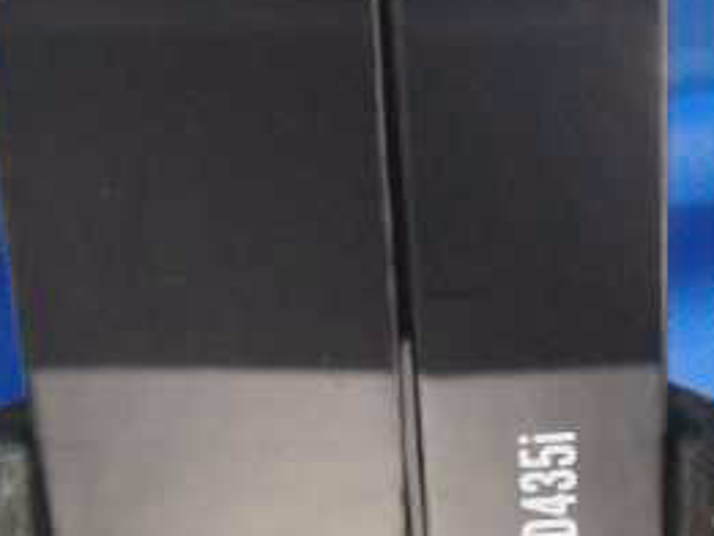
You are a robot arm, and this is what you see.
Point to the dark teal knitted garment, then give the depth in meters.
no dark teal knitted garment in view
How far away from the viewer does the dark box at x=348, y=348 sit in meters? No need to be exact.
roughly 0.14 m
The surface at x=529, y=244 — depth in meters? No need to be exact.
roughly 0.14 m
